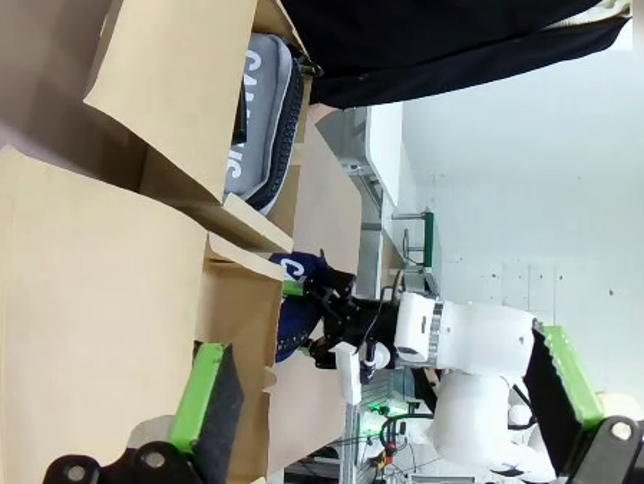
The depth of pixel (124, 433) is 0.29 m.
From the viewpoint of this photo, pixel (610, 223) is 3.32 m away.
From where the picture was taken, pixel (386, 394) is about 2.60 m away.
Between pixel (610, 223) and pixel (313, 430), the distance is 3.19 m.
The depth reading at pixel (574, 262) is 3.33 m.
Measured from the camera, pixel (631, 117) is 2.75 m away.
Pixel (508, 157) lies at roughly 3.43 m from the camera.
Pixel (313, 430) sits 0.95 m from the camera.
